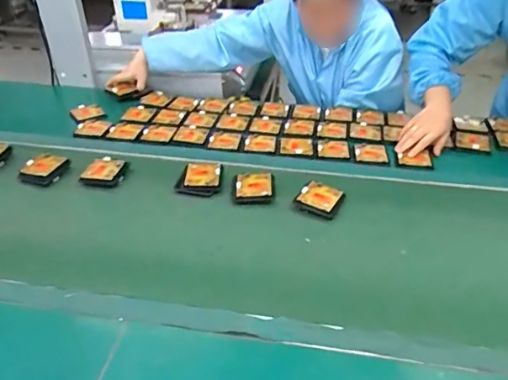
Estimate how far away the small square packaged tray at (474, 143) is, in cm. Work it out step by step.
Opposite edges: (454, 139), (490, 144)
True size ≈ 8.5 cm
Size in the image = √((490 - 454)² + (144 - 139)²) = 36 px
Focal length ≈ 470 px
Depth = focal length · true size / size in the image = 470 · 8.5 / 36 = 111.0 cm
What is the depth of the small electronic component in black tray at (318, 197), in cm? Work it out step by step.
Opposite edges: (298, 193), (339, 207)
True size ≈ 8.4 cm
Size in the image = √((339 - 298)² + (207 - 193)²) = 43 px
Depth = focal length · true size / size in the image = 470 · 8.4 / 43 = 91.8 cm
